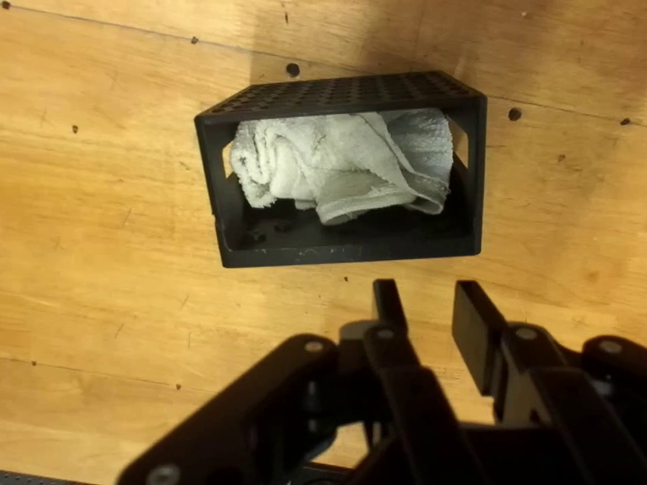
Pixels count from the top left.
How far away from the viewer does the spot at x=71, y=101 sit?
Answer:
365 mm
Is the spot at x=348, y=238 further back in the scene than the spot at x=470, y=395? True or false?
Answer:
False
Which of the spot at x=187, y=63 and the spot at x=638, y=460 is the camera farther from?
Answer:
The spot at x=187, y=63
